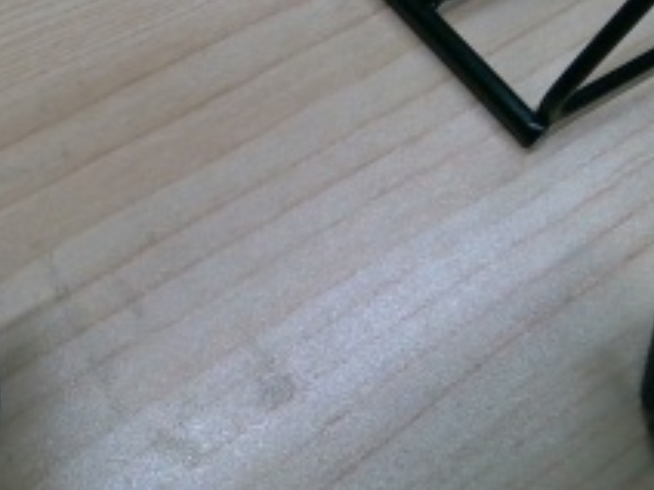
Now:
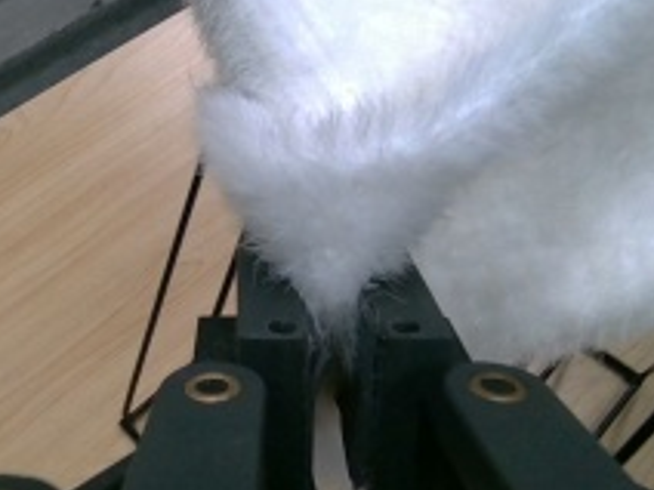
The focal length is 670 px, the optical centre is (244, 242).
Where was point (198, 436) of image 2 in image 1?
on the gripper
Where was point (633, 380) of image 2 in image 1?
out of view
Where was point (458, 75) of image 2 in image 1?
out of view
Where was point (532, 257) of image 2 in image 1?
out of view
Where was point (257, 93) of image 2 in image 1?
out of view
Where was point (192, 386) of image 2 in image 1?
on the gripper
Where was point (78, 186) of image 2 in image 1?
out of view
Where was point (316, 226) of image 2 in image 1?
out of view
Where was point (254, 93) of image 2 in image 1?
out of view
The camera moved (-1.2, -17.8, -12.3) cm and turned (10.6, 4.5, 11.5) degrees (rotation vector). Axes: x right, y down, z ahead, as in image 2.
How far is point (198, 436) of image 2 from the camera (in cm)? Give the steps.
In image 1: it moves with the camera, so can't triangulate
Estimated depth ≈ 6.5 cm
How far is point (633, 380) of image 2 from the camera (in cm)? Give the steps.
In image 1: out of view, so can't triangulate
Estimated depth ≈ 31.3 cm
